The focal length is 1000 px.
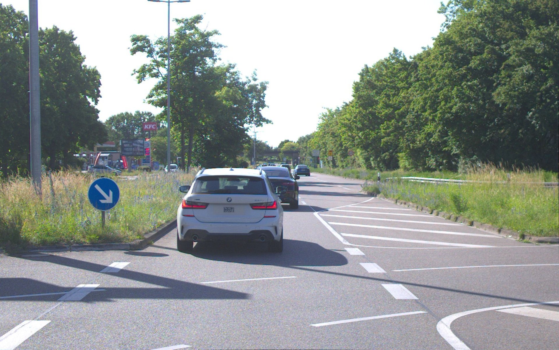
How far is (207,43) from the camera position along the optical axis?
6236 cm

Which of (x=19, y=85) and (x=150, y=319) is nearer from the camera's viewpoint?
(x=150, y=319)

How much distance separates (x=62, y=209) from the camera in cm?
1781

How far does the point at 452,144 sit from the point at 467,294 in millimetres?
67241

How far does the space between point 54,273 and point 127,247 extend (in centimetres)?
365

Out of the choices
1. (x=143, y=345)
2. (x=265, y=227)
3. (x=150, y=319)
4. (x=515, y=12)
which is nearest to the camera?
(x=143, y=345)

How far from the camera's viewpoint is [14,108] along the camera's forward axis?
254ft

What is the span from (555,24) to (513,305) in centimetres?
5936

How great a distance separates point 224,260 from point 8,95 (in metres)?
60.7

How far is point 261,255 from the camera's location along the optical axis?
54.4 ft

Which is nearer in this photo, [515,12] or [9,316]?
[9,316]

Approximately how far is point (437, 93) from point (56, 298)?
6377 cm

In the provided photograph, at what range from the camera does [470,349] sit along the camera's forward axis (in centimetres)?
819

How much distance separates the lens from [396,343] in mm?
8418

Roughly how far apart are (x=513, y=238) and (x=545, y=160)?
153 ft

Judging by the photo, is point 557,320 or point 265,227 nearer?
point 557,320

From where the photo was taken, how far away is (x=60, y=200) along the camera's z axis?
19.8m

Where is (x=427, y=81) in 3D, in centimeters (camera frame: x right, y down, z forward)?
(1129, -673, 7514)

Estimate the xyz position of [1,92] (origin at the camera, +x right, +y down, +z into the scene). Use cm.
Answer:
(-2010, -572, 7252)

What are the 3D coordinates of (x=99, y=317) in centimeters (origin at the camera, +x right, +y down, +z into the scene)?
(-175, 142, 982)

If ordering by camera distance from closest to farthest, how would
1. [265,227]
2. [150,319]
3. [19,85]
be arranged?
[150,319] → [265,227] → [19,85]

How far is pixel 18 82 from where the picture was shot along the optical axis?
255 ft

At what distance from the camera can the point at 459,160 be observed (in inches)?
3065
